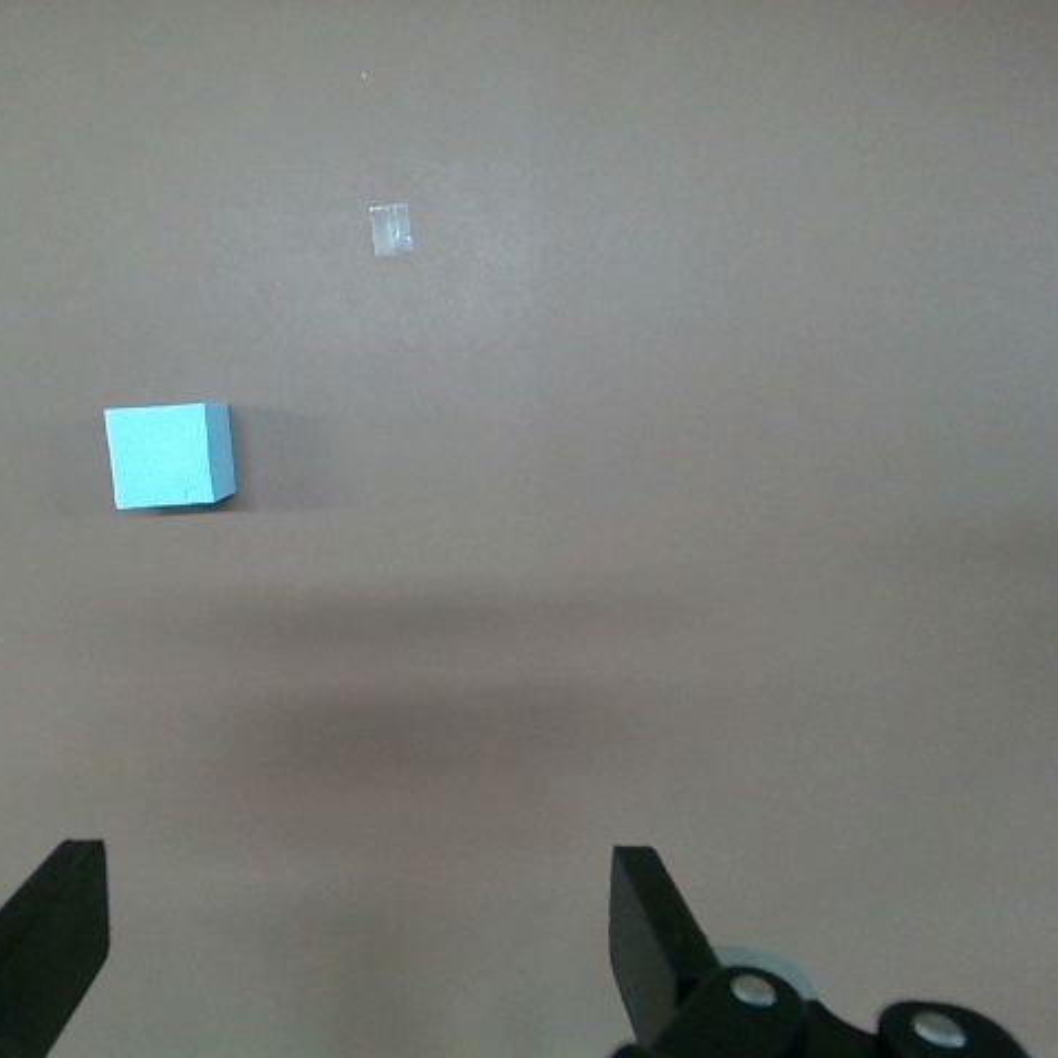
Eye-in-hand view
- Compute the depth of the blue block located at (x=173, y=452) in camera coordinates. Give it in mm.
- 509 mm
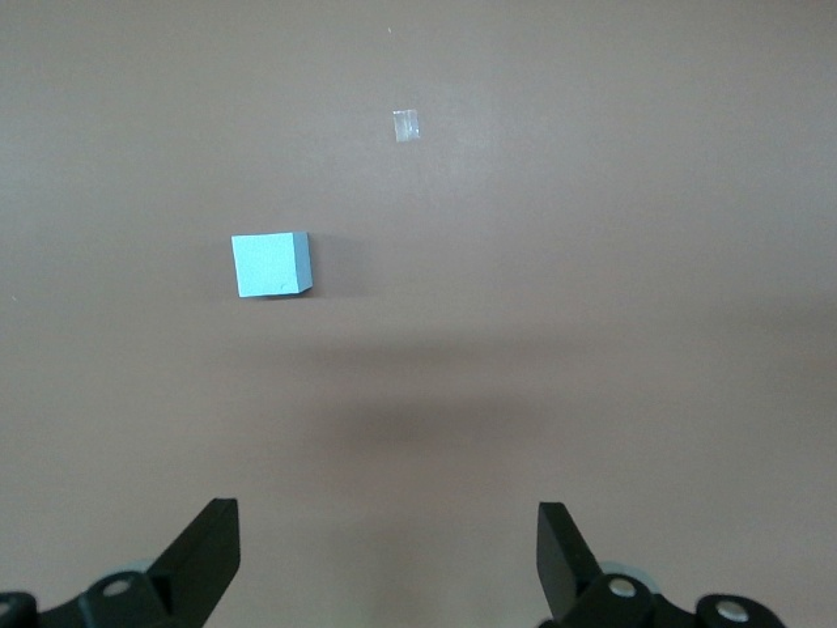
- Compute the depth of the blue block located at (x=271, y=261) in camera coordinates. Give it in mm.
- 496 mm
